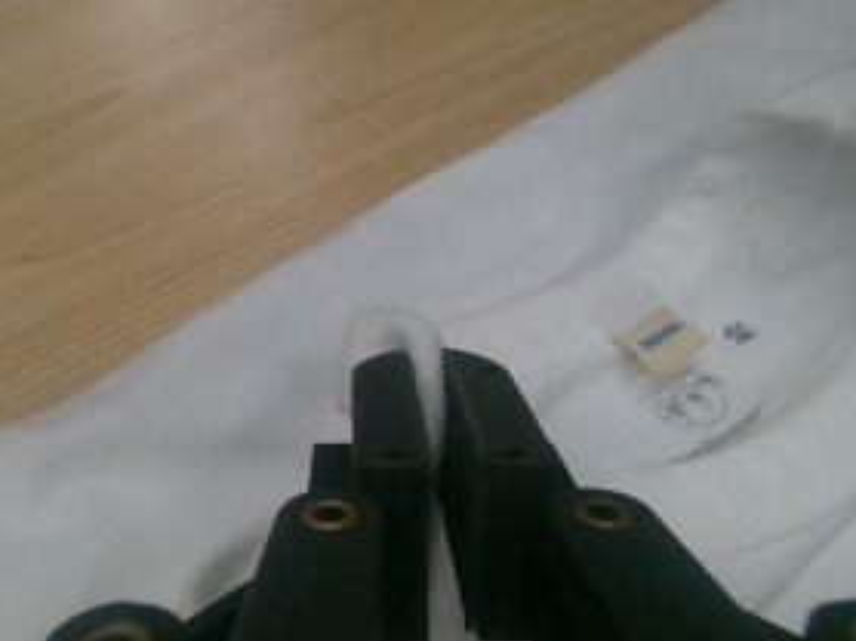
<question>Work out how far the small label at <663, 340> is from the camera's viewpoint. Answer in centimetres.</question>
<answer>In this image, the depth of the small label at <663, 340> is roughly 13.4 cm.</answer>
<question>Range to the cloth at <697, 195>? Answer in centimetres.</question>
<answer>Judging by eye, the cloth at <697, 195> is 15.2 cm from the camera.</answer>
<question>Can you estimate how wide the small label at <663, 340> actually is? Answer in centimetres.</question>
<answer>The width across the small label at <663, 340> works out to 1.1 cm.</answer>
